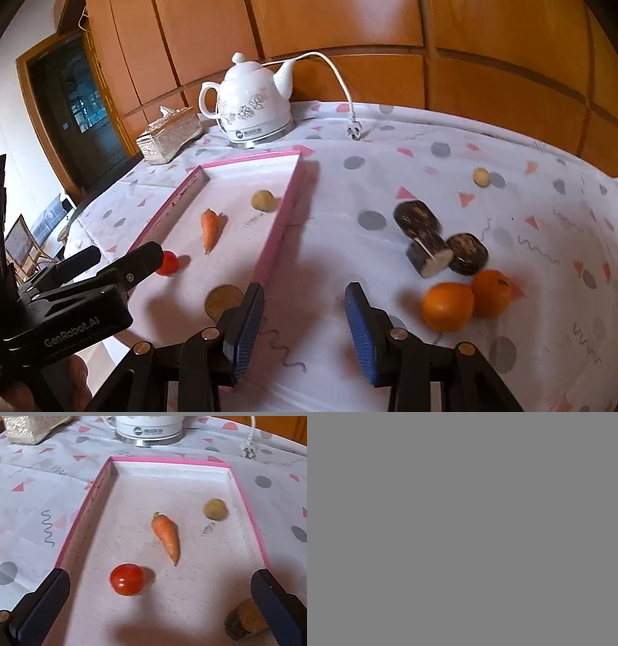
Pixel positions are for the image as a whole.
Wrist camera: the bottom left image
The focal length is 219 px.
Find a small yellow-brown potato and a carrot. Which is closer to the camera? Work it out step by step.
Small yellow-brown potato: at (215, 509), depth ~ 25.8 cm
Carrot: at (167, 536), depth ~ 22.1 cm
Comparison: 22.1 < 25.8
Answer: carrot
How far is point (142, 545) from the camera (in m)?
0.229
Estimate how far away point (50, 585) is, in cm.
8.7
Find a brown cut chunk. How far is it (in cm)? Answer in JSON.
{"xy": [243, 618], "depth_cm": 14.2}
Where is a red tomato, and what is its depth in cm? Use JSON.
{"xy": [127, 579], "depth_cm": 17.0}
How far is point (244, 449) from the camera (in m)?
0.406
